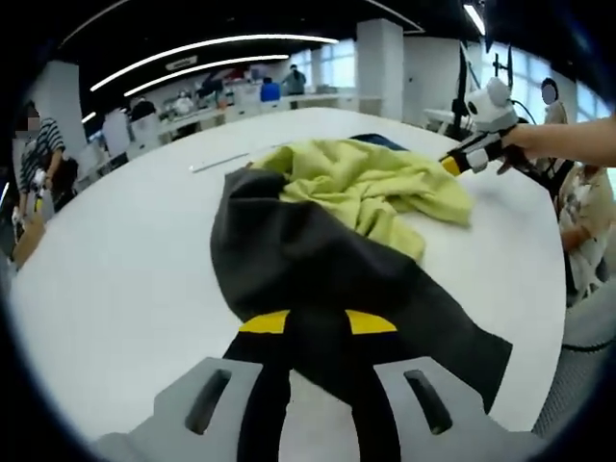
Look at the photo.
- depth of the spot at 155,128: 144 centimeters.
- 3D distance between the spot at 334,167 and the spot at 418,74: 497 centimeters.
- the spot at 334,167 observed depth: 21 centimeters.
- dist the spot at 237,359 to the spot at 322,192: 15 centimeters.
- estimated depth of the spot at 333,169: 20 centimeters.
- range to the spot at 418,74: 316 centimeters.
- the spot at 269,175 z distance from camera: 18 centimeters.
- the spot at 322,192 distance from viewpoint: 18 centimeters.
